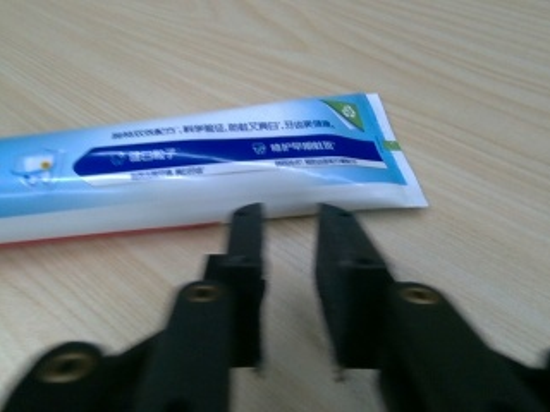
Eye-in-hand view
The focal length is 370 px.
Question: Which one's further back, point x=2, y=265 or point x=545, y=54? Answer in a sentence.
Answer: Point x=545, y=54 lies farther out.

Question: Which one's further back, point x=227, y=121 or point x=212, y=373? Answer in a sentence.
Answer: Point x=227, y=121 lies farther out.

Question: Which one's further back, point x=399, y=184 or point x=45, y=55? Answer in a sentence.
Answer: Point x=45, y=55 lies farther out.

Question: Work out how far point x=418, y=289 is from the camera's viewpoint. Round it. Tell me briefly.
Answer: About 7cm from the camera.

